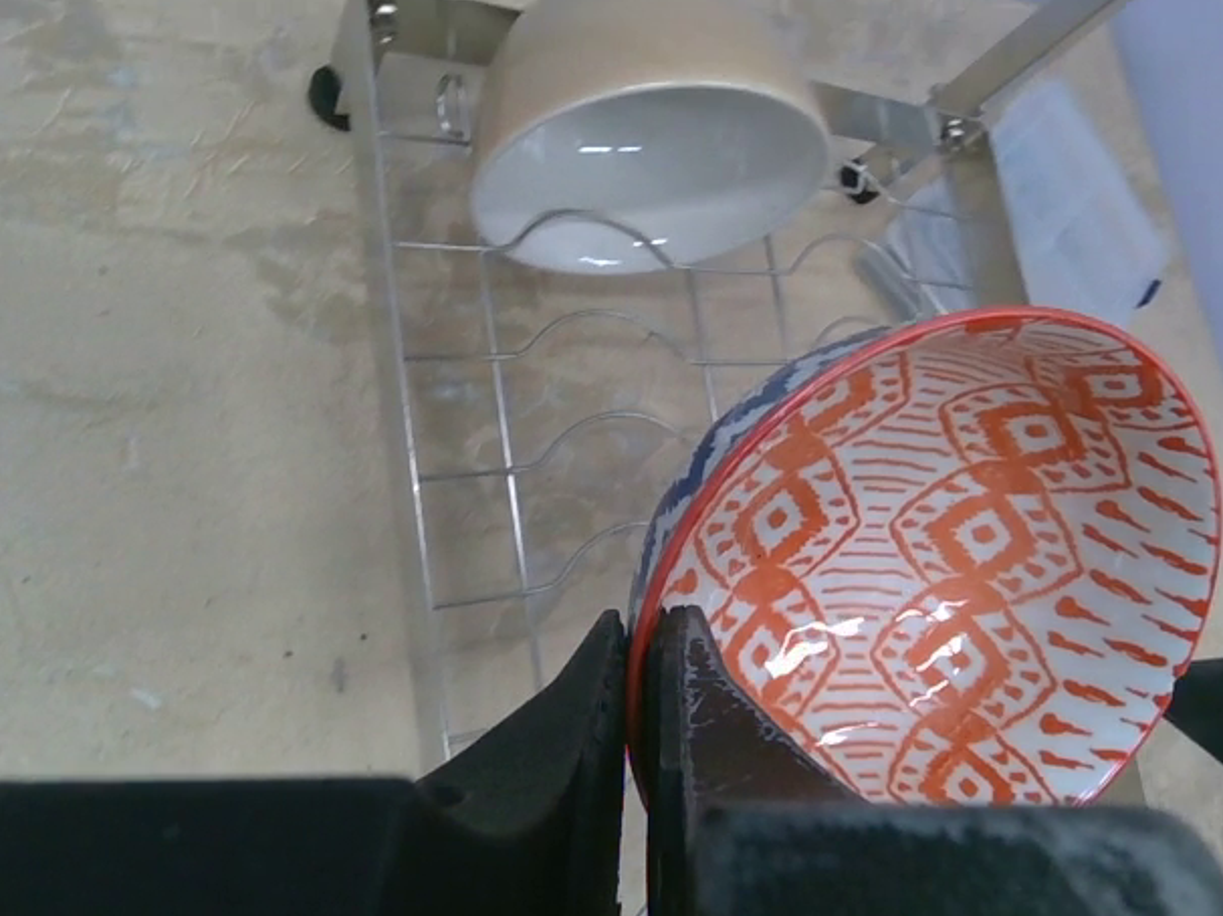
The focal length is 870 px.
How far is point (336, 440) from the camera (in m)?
0.294
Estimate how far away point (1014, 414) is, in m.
0.169
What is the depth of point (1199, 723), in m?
0.317
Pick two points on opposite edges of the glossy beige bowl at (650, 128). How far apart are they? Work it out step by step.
True size ≈ 10.1 cm
Edge pixels: (475, 130), (826, 130)
Size in pixels = 826 - 475 = 351 px
